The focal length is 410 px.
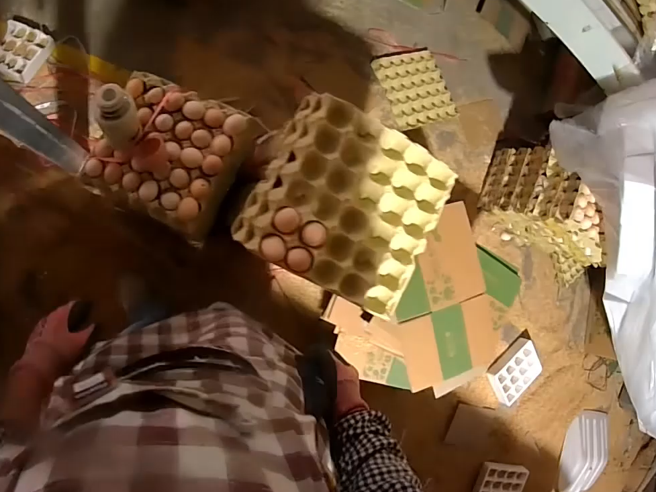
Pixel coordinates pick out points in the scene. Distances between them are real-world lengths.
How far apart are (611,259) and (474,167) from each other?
650mm

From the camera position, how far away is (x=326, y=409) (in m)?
0.487

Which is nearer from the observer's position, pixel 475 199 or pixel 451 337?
pixel 451 337

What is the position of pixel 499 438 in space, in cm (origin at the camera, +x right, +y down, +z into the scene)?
(78.4, 81.0, 156.0)

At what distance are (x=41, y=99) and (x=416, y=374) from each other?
54.49 inches

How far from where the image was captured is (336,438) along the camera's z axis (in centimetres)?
46.4

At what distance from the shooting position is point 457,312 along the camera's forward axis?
39.82 inches

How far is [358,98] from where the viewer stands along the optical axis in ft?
4.513

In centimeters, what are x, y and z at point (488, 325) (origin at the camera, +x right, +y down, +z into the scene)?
(44.8, 20.4, 105.9)

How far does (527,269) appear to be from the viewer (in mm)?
1620

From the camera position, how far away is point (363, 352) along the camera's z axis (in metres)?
1.098

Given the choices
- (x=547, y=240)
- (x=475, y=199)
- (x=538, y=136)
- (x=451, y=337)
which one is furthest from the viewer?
(x=538, y=136)

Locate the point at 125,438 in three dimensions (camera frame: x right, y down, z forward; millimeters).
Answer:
(-120, 113, 204)

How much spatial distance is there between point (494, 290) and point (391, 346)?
2.001 feet

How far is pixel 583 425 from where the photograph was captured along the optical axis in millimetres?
1705

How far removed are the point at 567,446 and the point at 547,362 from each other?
0.516 meters

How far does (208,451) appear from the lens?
205 millimetres

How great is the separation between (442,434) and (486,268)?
68.4cm

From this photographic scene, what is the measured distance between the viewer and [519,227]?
1.436 metres

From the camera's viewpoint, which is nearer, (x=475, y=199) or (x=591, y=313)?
(x=475, y=199)

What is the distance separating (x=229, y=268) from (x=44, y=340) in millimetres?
802

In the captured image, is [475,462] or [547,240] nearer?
[547,240]

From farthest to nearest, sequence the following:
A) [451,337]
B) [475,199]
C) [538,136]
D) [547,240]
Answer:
1. [538,136]
2. [475,199]
3. [547,240]
4. [451,337]
